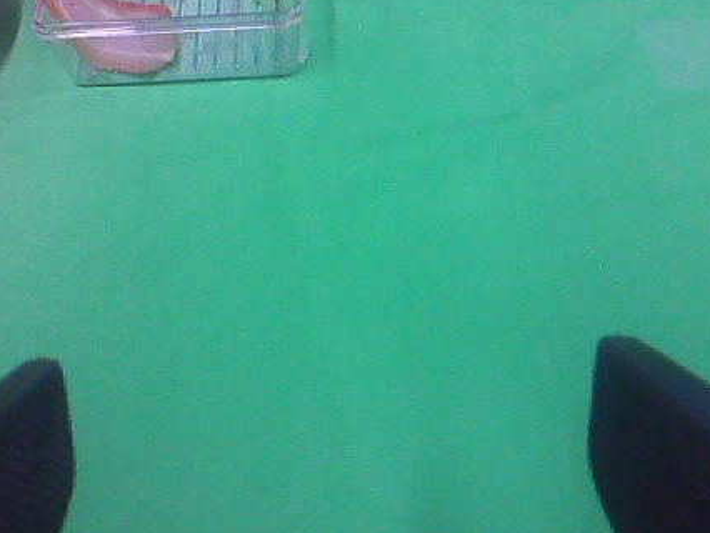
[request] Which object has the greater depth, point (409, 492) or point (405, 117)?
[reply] point (405, 117)
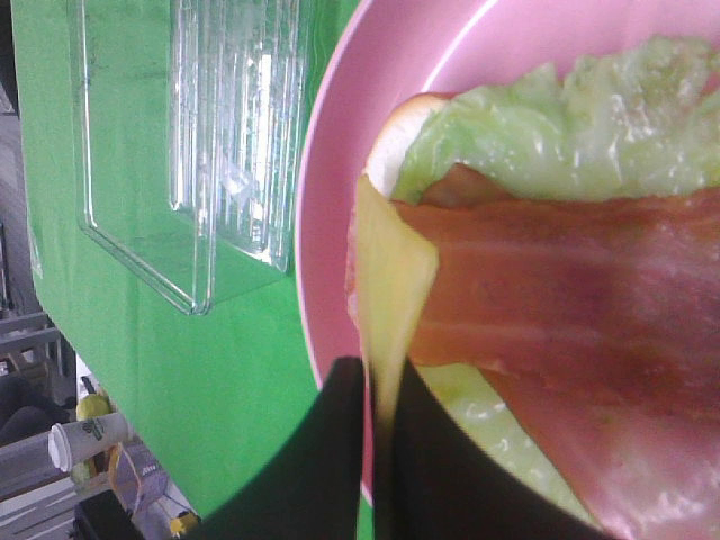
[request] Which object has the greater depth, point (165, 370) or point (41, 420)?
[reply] point (41, 420)
